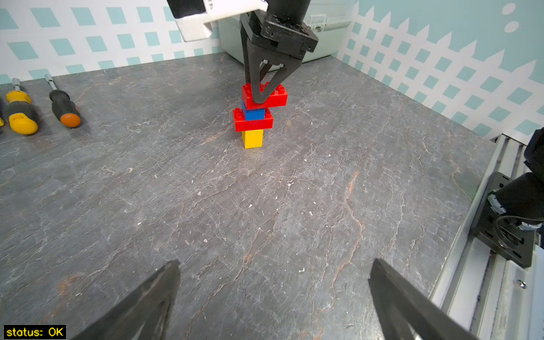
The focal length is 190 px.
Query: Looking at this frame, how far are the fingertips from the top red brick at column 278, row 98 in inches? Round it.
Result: 10 inches
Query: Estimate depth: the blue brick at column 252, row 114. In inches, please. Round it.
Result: 12 inches
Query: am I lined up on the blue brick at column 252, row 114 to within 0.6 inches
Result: No
